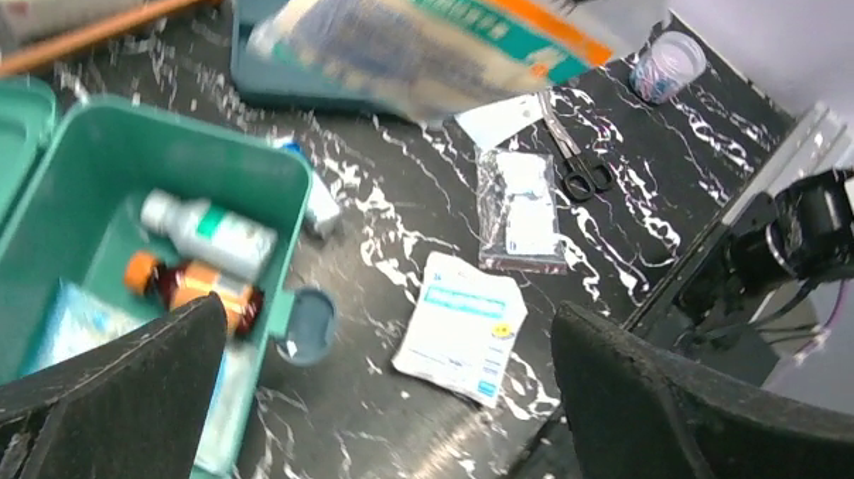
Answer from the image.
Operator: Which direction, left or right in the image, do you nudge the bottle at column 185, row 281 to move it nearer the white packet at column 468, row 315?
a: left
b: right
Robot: b: right
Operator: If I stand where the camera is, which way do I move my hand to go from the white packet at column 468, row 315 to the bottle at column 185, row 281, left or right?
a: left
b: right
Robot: a: left
